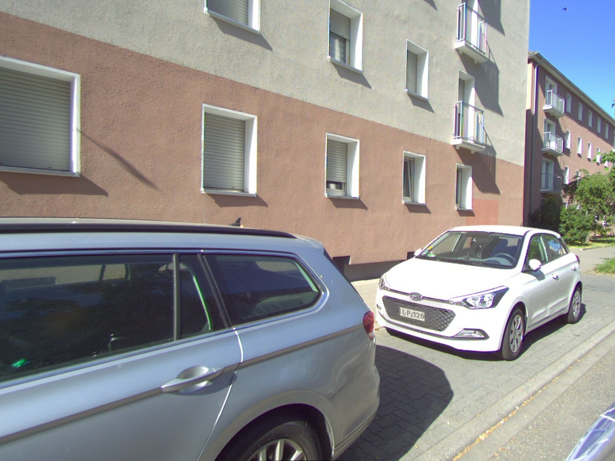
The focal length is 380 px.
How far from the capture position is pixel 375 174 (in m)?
9.20

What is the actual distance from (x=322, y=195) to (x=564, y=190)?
27.5 meters

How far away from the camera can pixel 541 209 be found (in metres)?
24.7

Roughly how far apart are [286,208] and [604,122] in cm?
4303

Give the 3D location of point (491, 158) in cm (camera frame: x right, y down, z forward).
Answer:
(637, -241, 1318)

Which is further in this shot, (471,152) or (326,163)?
(471,152)

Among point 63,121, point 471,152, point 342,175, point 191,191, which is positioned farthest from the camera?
point 471,152

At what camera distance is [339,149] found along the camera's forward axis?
29.0ft

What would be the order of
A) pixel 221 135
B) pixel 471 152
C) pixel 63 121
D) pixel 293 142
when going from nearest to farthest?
pixel 63 121 < pixel 221 135 < pixel 293 142 < pixel 471 152

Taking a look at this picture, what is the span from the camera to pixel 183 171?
607 cm

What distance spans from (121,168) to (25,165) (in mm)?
1125

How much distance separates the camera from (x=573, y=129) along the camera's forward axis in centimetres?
3079

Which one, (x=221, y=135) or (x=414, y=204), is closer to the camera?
(x=221, y=135)

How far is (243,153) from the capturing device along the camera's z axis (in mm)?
7163

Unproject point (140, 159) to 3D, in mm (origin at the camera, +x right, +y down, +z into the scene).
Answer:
(-2467, -1017, 5635)

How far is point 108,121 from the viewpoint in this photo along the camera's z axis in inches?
210

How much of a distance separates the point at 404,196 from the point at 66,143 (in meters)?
8.13

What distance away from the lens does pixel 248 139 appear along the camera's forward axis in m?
7.12

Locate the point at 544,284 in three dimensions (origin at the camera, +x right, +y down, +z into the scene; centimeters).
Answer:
(301, 66, 487)

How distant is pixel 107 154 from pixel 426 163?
819 centimetres

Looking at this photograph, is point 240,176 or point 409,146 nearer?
point 240,176

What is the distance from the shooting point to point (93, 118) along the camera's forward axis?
17.1 feet

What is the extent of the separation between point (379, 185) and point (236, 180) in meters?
3.80
